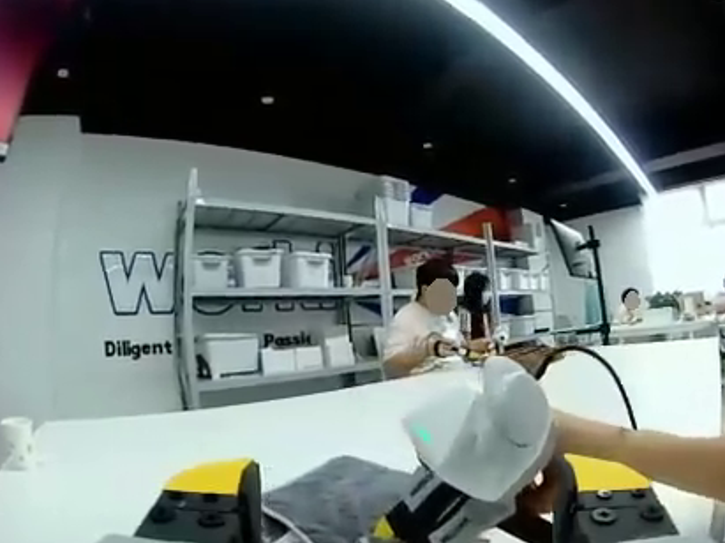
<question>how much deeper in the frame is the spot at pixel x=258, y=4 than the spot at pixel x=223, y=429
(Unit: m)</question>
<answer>approx. 1.06 m</answer>
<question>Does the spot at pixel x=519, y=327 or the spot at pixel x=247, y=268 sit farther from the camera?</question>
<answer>the spot at pixel x=519, y=327</answer>
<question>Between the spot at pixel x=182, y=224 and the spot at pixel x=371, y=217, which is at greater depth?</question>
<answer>the spot at pixel x=371, y=217</answer>
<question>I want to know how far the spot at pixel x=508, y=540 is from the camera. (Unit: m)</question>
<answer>approx. 0.26 m</answer>
